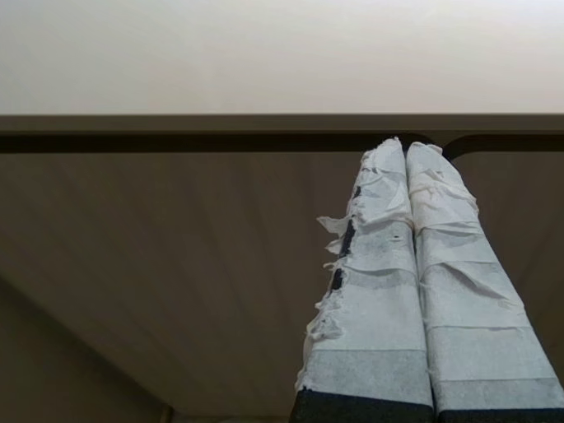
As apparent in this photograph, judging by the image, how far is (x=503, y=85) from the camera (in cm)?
31.9

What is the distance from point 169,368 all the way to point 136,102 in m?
0.573

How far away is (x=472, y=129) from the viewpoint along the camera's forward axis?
32.1 centimetres

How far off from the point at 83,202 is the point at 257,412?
761mm

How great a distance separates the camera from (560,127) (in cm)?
31.2

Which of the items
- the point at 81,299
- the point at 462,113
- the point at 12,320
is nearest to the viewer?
the point at 462,113

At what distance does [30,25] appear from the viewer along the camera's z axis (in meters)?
0.395

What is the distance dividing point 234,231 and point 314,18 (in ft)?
0.601

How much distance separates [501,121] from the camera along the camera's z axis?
0.313 meters

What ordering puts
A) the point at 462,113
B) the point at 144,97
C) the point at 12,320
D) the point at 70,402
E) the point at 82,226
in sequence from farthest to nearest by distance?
the point at 70,402 → the point at 12,320 → the point at 82,226 → the point at 144,97 → the point at 462,113

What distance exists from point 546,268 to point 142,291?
40.4 centimetres

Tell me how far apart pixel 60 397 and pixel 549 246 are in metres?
0.669

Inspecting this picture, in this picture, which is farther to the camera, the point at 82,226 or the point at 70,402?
the point at 70,402

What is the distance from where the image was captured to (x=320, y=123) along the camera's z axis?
1.083 feet

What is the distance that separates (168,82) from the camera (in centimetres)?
35.2

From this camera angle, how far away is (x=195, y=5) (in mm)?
388

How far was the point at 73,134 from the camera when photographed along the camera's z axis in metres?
0.369

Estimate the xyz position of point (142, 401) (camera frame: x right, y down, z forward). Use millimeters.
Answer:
(-250, 349, 1036)

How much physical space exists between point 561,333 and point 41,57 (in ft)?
2.020

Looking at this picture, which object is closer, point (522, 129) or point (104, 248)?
point (522, 129)

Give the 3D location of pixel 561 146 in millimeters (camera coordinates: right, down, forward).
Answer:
(186, -43, 330)

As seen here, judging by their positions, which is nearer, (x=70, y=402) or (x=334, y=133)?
(x=334, y=133)

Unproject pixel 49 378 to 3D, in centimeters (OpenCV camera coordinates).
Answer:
(-29.9, 21.9, 75.2)
